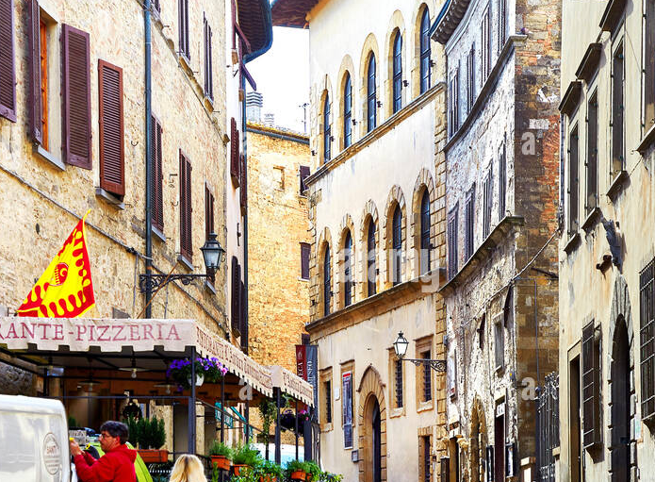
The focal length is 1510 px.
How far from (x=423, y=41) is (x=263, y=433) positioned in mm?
20210

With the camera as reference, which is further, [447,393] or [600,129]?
[447,393]

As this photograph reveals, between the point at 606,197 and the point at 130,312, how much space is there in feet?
23.3

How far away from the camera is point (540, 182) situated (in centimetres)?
2954

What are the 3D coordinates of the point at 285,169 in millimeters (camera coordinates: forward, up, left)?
(54437, 2554, 1510)

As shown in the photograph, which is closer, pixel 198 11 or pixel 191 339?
pixel 191 339

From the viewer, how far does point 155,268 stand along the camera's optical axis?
935 inches

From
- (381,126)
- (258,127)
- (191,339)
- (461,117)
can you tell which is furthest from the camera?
(258,127)

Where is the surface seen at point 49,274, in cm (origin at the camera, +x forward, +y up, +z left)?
(1619, -36, 295)

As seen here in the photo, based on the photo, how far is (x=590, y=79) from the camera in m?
22.1

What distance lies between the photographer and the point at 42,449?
867 cm

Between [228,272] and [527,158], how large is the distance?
767cm

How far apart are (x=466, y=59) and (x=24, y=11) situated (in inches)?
763

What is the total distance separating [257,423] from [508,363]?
23.8m

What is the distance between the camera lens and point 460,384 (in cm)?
3569

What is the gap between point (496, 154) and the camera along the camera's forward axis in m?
31.5

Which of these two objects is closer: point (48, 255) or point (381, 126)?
point (48, 255)

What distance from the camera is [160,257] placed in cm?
2445

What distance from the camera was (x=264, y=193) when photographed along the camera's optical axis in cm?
5304

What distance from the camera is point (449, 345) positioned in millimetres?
37734

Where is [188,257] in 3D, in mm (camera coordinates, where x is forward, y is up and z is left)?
(27043, -288, 2475)

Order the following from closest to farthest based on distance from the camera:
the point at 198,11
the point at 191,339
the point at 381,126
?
the point at 191,339
the point at 198,11
the point at 381,126

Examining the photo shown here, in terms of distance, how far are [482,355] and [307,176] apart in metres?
19.9
